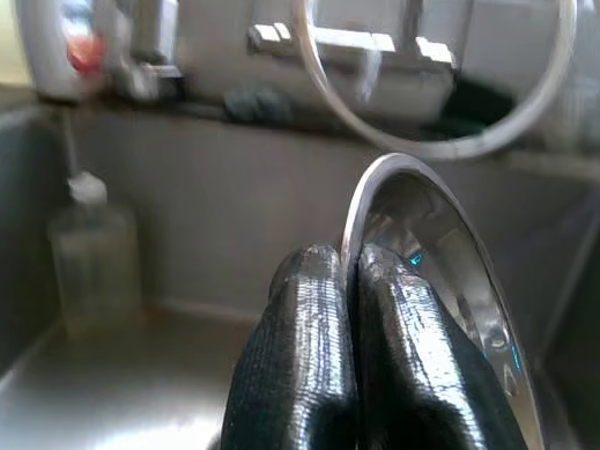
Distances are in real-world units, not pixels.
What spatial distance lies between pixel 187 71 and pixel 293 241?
209mm

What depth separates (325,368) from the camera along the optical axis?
60 millimetres

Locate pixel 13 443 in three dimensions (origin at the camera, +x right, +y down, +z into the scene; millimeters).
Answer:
(-234, 178, 377)

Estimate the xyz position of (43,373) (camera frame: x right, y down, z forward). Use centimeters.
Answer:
(-24.7, 14.3, 44.4)

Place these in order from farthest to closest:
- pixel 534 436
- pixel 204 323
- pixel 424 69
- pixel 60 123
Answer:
pixel 204 323
pixel 60 123
pixel 424 69
pixel 534 436

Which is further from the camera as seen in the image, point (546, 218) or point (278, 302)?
point (546, 218)

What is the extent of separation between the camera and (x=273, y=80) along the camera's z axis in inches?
17.73

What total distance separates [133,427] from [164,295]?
0.170 meters

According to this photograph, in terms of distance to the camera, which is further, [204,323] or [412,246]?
[204,323]

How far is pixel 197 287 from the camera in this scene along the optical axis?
532 mm

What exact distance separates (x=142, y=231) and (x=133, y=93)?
0.497 ft

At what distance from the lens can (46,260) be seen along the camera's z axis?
0.457m

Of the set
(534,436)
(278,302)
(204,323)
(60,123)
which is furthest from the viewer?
(204,323)

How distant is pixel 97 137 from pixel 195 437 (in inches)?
12.02

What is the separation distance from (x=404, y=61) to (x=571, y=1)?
162 millimetres

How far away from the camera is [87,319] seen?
0.486 metres

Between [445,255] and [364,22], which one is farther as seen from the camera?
[364,22]

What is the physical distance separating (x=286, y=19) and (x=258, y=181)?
15.7cm

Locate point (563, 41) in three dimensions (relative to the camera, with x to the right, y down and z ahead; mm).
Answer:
(234, -163, 395)

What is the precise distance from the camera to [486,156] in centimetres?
41.0

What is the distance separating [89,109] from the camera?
1.492ft

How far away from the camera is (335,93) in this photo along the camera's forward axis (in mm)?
400

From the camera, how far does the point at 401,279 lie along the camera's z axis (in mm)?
77
